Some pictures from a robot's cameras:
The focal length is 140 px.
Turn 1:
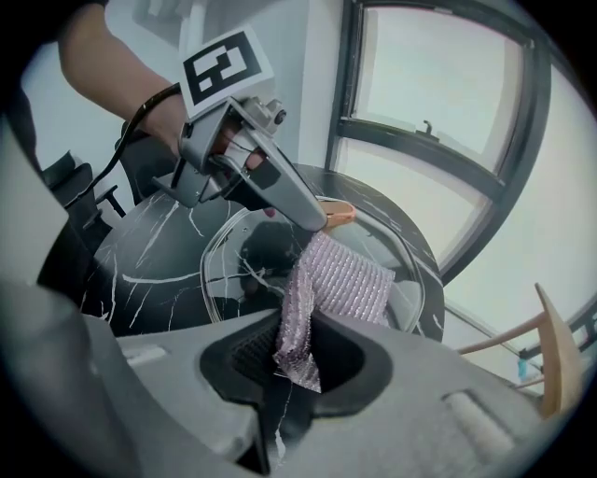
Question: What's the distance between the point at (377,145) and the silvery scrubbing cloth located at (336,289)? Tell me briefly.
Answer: Around 31.9 inches, point to point.

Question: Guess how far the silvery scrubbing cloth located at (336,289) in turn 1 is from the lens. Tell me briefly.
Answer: Approximately 4.8 inches.

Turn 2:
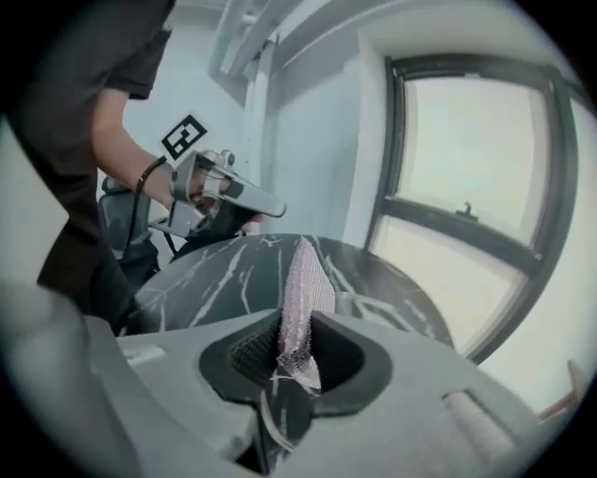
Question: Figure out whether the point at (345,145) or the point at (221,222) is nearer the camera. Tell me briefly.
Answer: The point at (221,222), by the look of it.

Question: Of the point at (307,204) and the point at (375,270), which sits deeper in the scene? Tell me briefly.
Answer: the point at (307,204)

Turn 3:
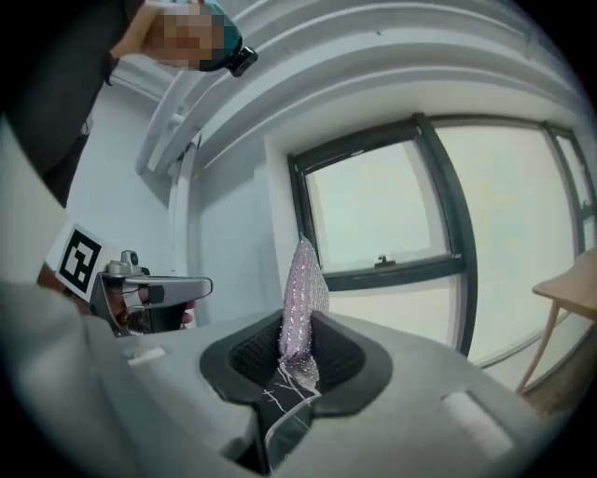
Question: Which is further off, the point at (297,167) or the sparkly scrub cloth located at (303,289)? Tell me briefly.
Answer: The point at (297,167).

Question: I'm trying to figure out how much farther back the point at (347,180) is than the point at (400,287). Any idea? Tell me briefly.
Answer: It's 6.6 inches farther away.

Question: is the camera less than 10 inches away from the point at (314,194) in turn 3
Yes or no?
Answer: no

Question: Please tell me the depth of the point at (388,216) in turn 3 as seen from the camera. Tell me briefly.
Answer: Roughly 29.1 inches.

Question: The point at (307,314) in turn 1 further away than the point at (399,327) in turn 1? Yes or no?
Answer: no

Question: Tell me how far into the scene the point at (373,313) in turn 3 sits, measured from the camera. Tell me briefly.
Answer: That's 28.8 inches.

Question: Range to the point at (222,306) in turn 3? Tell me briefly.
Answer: That's 31.6 inches.

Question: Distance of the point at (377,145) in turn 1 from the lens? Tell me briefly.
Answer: Somewhere near 23.8 inches.

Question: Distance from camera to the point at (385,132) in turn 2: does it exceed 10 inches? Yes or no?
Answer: yes

